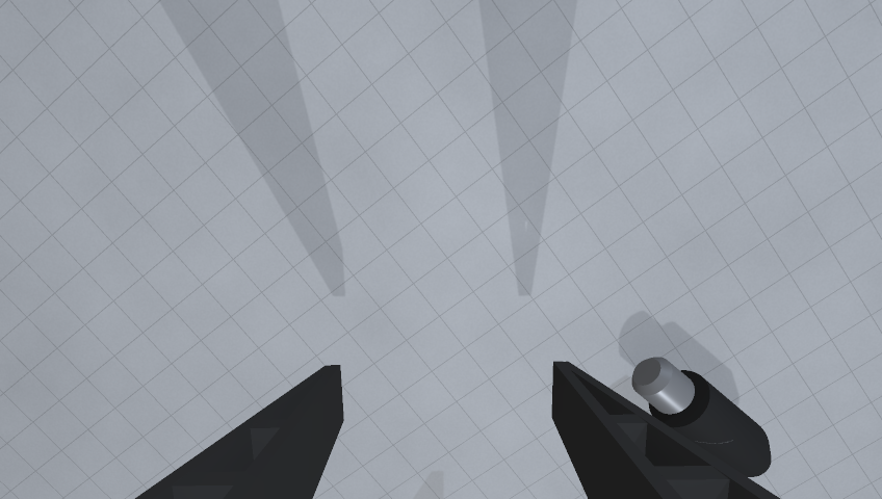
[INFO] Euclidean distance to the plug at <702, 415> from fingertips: 7.7 cm
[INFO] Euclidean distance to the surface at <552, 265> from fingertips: 5.4 cm
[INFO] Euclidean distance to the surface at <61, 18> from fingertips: 16.3 cm
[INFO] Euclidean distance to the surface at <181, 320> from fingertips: 9.8 cm
